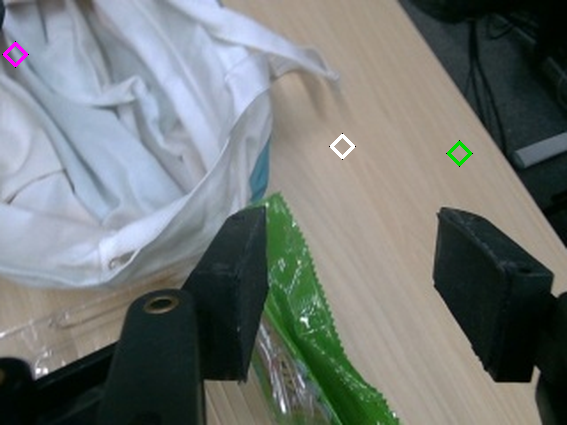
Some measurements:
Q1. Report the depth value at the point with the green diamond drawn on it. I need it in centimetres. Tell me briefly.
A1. 40.5 cm.

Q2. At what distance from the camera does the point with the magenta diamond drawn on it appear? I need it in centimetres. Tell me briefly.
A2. Around 30.6 cm.

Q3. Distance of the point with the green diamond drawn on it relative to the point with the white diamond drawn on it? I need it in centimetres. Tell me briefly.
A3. Roughly 13.7 cm.

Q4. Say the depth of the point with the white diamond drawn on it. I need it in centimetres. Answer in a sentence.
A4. The depth is 37.4 cm.

